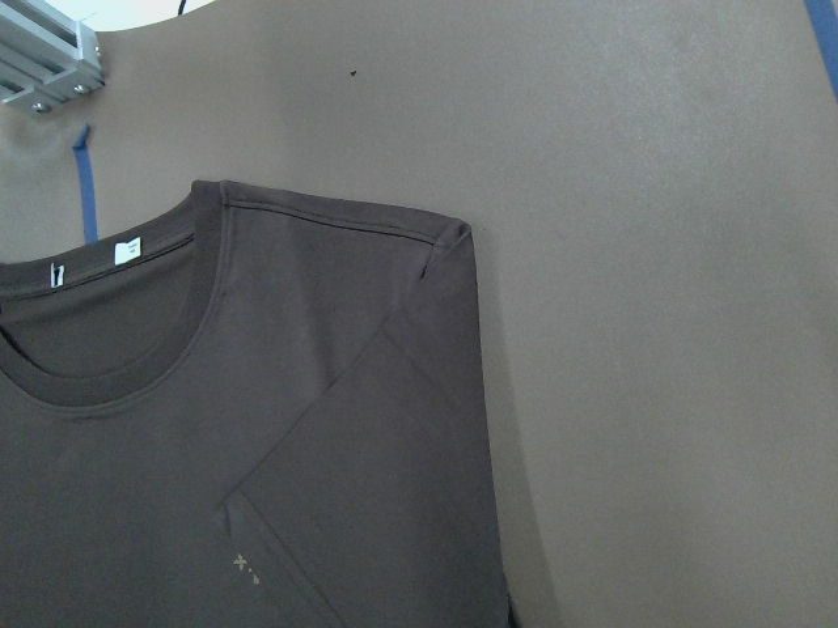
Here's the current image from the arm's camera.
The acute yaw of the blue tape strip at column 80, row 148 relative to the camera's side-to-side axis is 82 deg.
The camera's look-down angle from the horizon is 71 deg.
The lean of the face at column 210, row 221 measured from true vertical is 85 deg.
